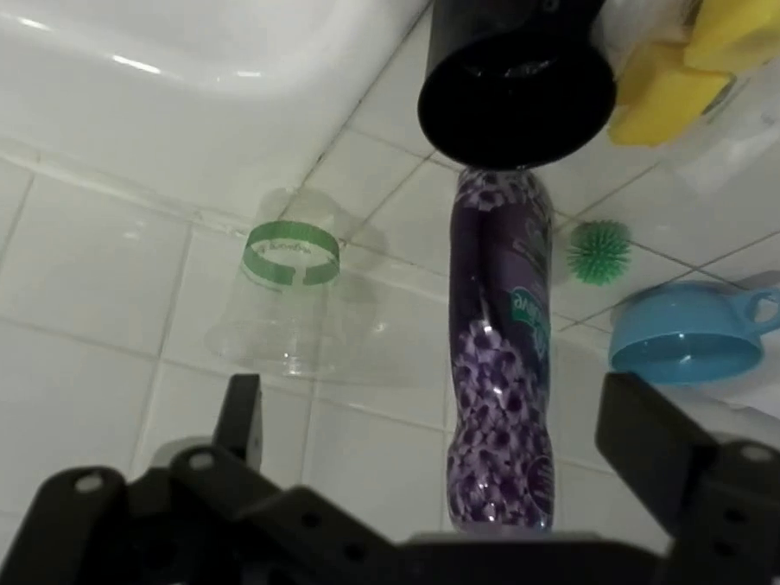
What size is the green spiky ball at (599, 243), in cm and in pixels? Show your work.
Real span: about 4.2 cm
Endpoints: (599, 219), (599, 285)
Apparent span = 285 - 219 = 66 px
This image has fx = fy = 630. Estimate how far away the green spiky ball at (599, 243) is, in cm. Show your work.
Depth = focal length * real span / apparent span = 630 * 4.2 / 66 = 40.1 cm
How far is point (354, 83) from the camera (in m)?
0.325
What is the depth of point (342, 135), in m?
0.363
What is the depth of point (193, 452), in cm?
11.5
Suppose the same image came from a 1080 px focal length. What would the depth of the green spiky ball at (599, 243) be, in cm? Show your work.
Depth = focal length * real span / apparent span = 1080 * 4.2 / 66 = 68.7 cm
